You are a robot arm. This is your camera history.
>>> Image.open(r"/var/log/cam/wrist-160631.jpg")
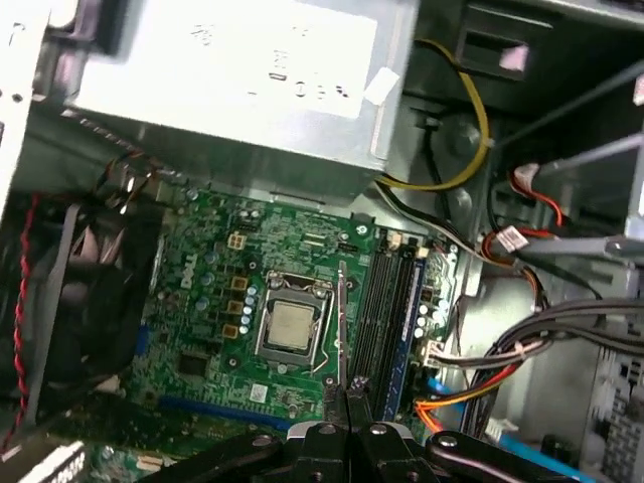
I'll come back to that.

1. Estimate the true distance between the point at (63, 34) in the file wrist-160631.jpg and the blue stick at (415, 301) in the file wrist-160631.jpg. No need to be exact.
252 mm.
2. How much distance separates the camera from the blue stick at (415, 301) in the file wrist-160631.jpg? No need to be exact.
294 mm.
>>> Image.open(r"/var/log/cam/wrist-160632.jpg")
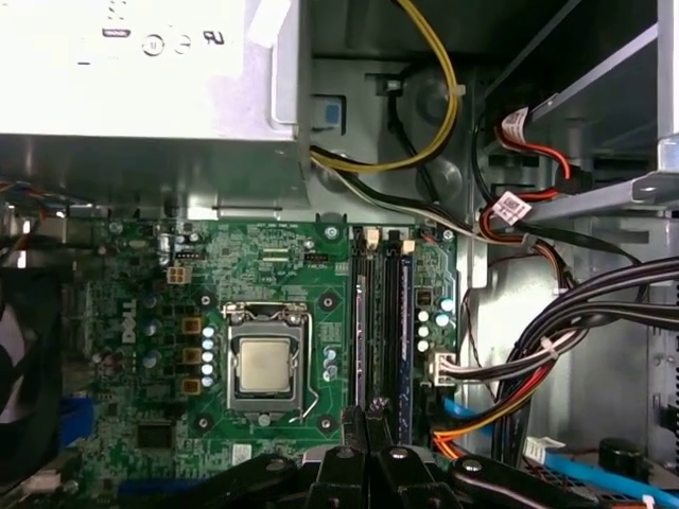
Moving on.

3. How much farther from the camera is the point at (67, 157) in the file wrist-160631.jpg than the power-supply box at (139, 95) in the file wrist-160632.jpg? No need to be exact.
77 mm.
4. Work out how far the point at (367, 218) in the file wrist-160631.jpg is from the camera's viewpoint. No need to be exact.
318 mm.
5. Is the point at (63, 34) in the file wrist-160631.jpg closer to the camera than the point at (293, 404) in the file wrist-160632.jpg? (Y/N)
Y.
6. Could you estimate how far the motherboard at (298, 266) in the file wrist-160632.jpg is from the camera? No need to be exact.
261 mm.
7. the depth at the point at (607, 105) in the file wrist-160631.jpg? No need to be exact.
203 mm.
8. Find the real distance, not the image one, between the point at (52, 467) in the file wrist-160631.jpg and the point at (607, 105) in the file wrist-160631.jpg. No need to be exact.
381 mm.
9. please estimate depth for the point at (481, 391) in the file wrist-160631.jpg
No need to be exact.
258 mm.
